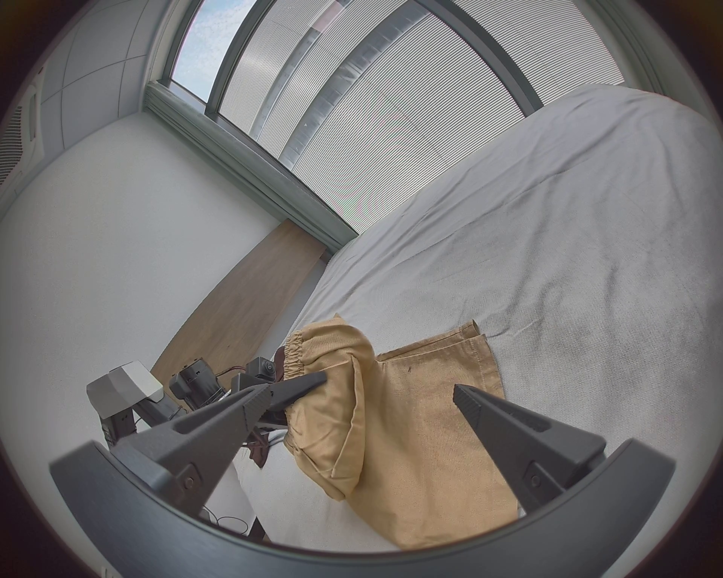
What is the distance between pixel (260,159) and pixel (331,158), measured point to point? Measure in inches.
My estimate is 19.6 in.
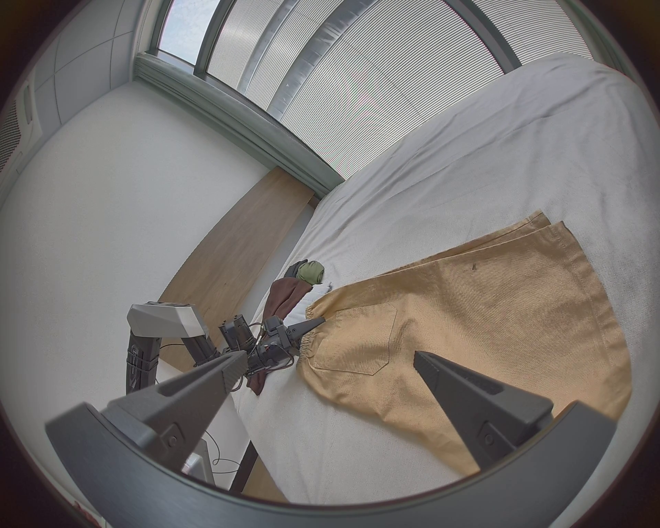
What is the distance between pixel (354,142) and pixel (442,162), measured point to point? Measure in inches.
My estimate is 35.2 in.
